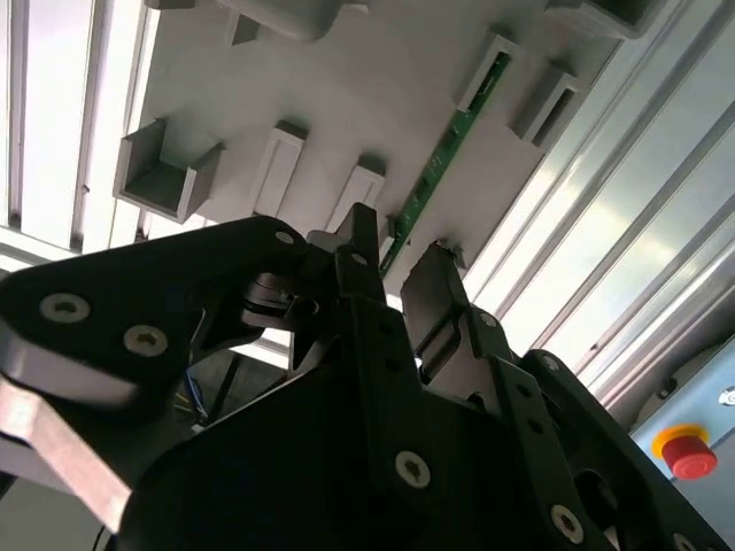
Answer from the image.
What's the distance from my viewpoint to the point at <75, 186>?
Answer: Somewhere near 27.8 centimetres.
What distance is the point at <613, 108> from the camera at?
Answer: That's 23.8 centimetres.
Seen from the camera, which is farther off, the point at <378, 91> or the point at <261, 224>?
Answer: the point at <378, 91>
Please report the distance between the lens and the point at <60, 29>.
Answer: Its depth is about 23.2 centimetres.
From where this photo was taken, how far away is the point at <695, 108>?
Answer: Roughly 23.6 centimetres.
